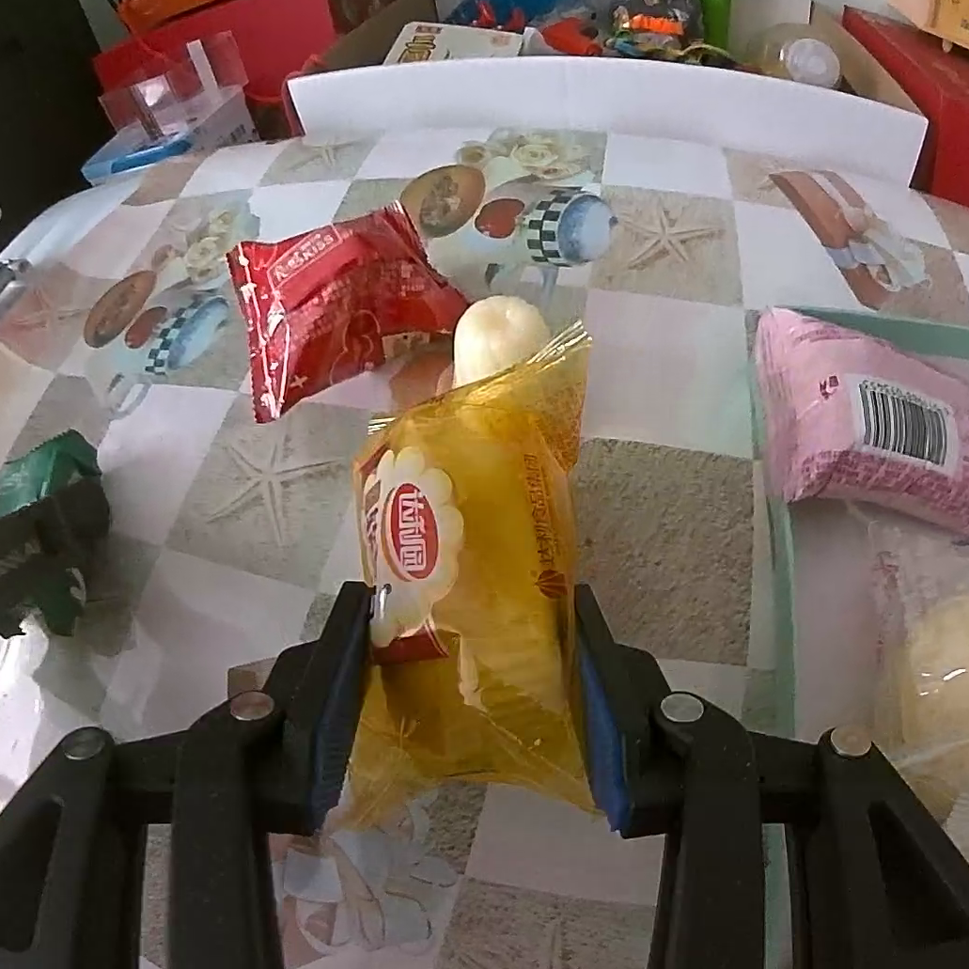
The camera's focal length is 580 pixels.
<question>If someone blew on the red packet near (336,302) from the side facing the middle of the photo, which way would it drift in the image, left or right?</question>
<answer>left</answer>
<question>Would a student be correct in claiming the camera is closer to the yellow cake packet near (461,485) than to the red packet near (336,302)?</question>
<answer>yes</answer>
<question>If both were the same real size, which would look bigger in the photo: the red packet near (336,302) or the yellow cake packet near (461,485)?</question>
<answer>the yellow cake packet</answer>
